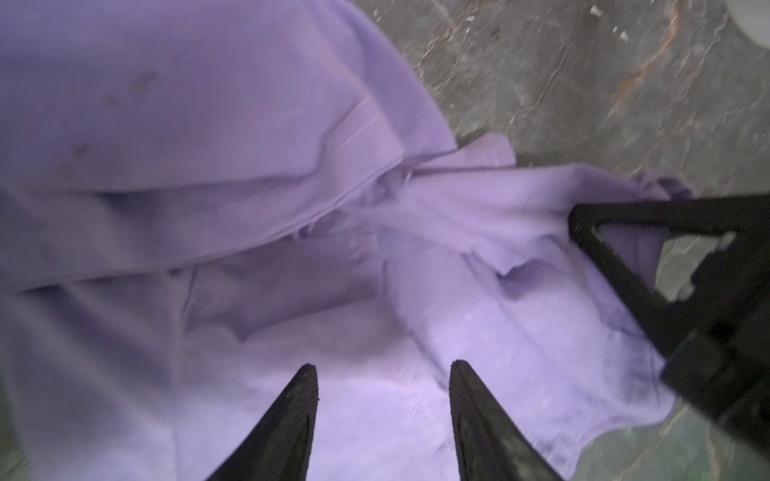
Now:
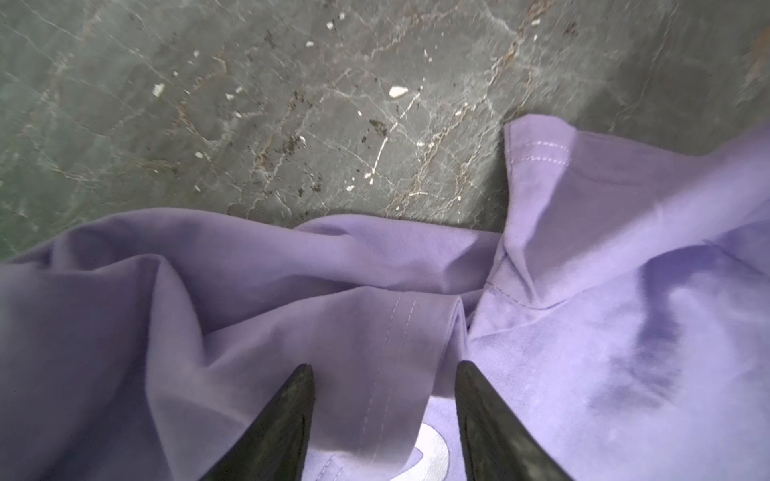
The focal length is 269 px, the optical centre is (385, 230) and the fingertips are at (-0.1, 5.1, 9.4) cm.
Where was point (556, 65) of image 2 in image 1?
[479, 58]
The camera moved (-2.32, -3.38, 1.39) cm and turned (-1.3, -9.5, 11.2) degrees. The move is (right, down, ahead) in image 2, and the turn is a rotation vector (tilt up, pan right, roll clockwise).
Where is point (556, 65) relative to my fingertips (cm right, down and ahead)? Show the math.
Match in image 1: (479, 58)
Lens distortion: small
Corrected for the turn = (479, 58) rotated by (1.3, 9.5, -11.2) degrees = (494, 17)
Shift in x = 494 - 556 = -62 px
Pixels from centre = 494 - 385 = 109 px
Depth = (focal length × move right - pixels from centre × move ahead) / shift = (269 × (-2.32) - 109 × 1.39) / (-62) = (-624.08 - 151.51) / (-62) = -775.59 / (-62) = 12.5 cm
Right of the camera ≈ 8.0 cm
Down from the camera ≈ -7.2 cm
From the fingertips = (right, down, depth) - fingertips = (8.0, -7.2, 12.5) - (-0.1, 5.1, 9.4) = (8.1, -12.3, 3.1) cm
If I closed now, would that point be between the fingertips? no
